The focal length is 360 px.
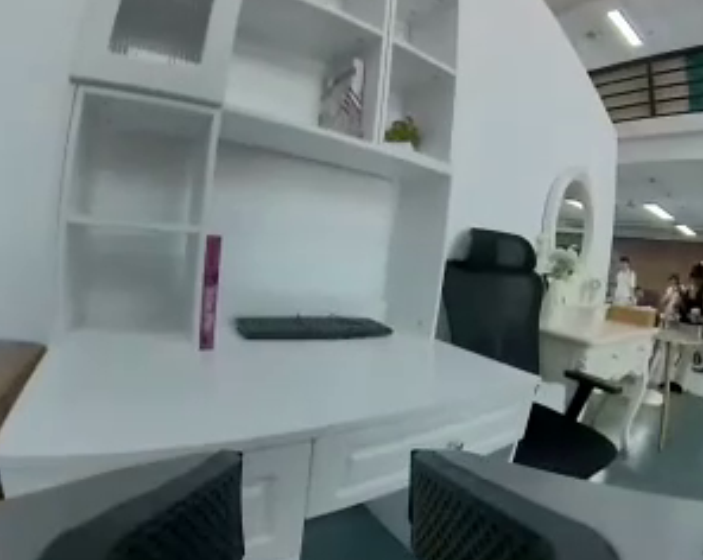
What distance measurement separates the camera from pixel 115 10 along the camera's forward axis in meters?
0.53

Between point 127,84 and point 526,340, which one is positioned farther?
point 526,340

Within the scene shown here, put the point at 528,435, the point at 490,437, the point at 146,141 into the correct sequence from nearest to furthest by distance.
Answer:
1. the point at 490,437
2. the point at 146,141
3. the point at 528,435

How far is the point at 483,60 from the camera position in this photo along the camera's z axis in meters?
1.50

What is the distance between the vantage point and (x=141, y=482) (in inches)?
3.18

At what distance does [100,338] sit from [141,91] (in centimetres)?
54.1

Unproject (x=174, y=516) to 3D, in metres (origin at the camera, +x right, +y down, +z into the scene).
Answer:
(-0.043, 0.060, 0.074)

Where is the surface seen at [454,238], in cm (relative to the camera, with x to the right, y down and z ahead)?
(44.3, -17.7, 150.6)

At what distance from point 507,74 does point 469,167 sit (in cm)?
61.5

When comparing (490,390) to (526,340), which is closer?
(490,390)

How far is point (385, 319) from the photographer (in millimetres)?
1359

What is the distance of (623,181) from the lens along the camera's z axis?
17.001ft

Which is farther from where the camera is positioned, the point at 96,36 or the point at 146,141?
the point at 146,141

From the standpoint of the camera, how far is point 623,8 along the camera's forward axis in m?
3.81

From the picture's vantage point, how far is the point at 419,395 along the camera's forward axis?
0.66 meters

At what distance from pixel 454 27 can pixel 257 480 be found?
1.41 metres

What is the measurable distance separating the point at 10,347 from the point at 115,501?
107.7cm

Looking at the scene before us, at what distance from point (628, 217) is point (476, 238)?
6.59 metres

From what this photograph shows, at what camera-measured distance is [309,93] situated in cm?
107.9

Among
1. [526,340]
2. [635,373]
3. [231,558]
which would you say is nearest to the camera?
[231,558]

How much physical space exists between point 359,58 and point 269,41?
284mm

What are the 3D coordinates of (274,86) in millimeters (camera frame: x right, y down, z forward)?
(-235, -605, 1016)

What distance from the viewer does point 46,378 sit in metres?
0.46
